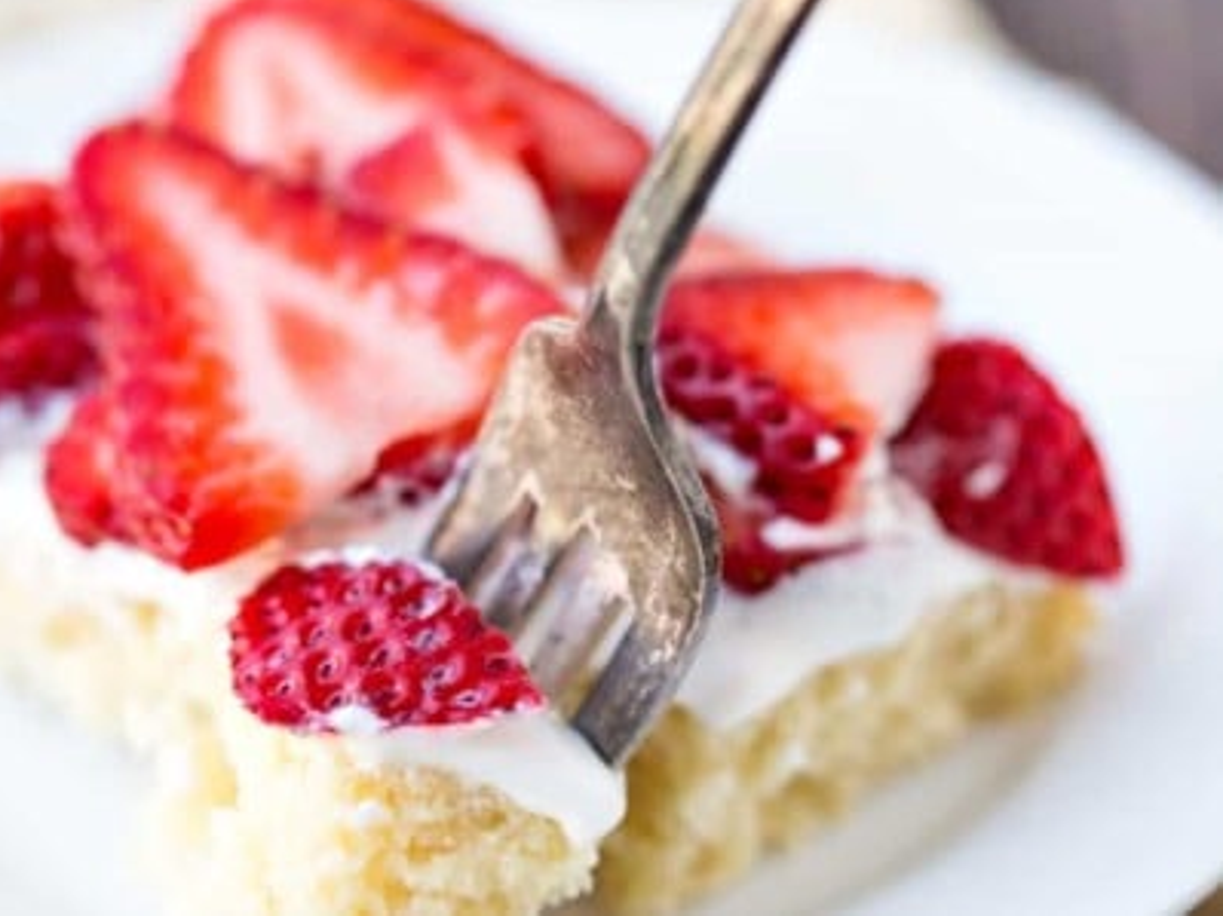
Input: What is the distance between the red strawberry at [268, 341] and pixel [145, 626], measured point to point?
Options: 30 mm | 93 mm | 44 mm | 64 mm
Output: 30 mm
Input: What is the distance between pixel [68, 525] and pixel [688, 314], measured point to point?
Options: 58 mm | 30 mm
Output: 58 mm
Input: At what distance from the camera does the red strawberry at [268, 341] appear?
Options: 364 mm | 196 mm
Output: 364 mm
